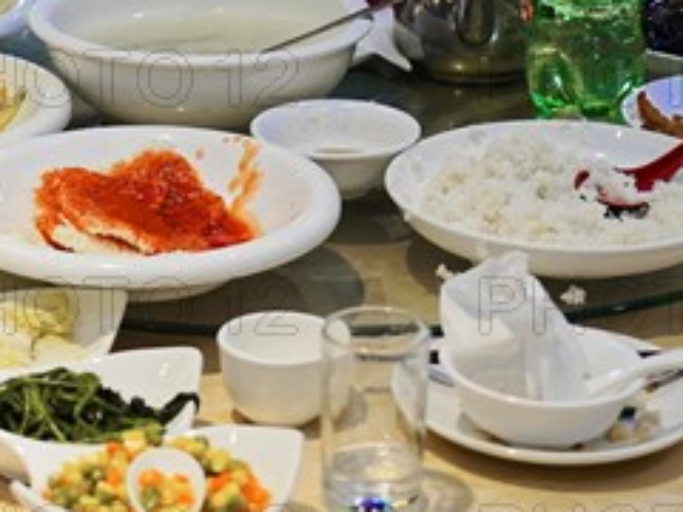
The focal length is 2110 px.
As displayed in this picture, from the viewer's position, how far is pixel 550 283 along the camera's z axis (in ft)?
6.05

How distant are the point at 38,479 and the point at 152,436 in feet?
0.30

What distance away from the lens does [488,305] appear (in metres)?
1.61

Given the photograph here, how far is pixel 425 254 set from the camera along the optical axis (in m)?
1.90

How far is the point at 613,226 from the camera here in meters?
1.82

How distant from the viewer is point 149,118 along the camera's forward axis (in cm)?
206

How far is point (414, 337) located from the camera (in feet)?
4.89

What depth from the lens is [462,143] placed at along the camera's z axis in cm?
196

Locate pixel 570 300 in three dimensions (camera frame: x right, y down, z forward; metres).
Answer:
(0.19, 0.04, 1.79)

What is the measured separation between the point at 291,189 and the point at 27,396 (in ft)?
1.33

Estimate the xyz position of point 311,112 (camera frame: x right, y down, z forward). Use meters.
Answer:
(-0.03, -0.14, 2.05)

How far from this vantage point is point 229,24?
227cm

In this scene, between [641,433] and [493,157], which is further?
[493,157]

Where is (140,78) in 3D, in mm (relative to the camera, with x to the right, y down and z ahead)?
(-192, -170, 2013)

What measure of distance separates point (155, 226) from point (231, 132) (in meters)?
0.27

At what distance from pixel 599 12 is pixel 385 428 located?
0.71 meters

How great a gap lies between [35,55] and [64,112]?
353mm

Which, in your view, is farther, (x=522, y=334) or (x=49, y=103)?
(x=49, y=103)

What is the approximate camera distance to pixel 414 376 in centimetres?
149

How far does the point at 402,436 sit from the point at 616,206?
43 centimetres
